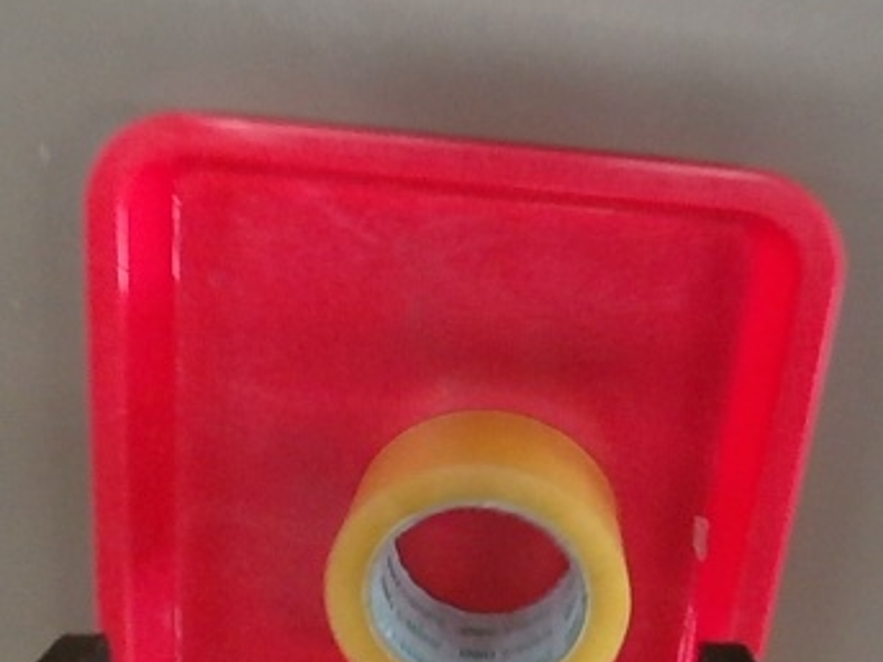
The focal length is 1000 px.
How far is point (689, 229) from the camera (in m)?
0.370
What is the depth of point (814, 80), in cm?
35.4
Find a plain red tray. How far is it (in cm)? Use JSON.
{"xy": [309, 288], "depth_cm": 38.6}
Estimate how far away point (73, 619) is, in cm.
43.8
